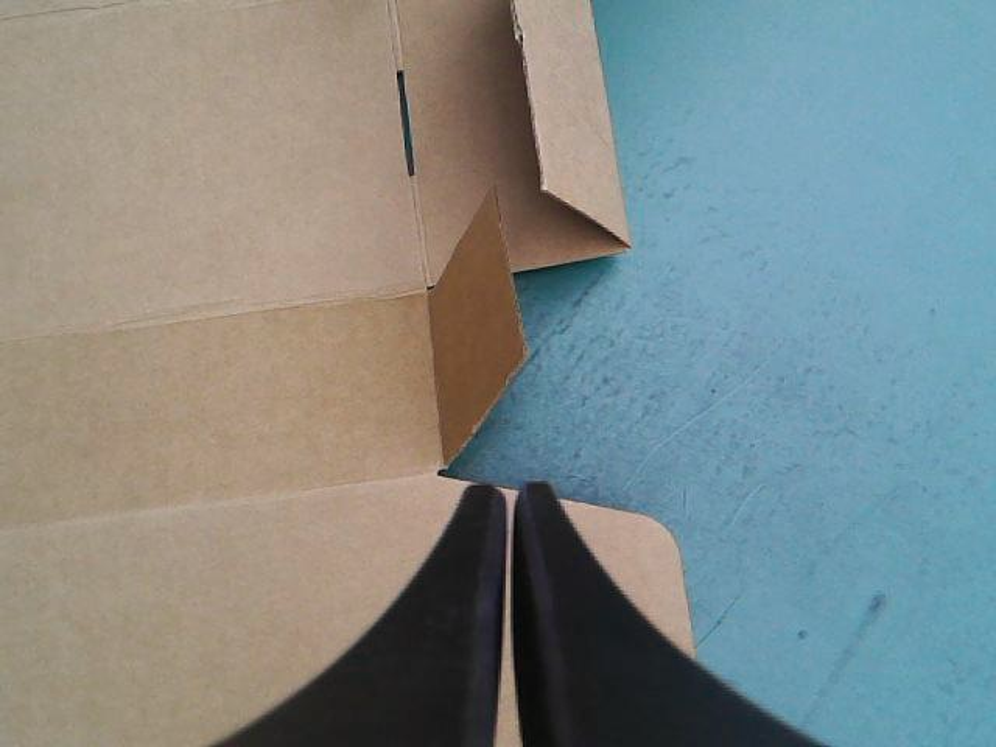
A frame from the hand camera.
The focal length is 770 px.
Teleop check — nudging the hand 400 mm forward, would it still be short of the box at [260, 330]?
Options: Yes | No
No
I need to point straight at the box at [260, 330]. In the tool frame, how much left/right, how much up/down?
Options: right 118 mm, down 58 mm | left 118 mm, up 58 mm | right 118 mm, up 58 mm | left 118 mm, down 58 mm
left 118 mm, down 58 mm
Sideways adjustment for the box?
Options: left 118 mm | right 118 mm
left 118 mm
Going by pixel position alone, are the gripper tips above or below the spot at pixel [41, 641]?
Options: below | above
above
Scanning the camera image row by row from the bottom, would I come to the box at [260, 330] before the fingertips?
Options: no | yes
no
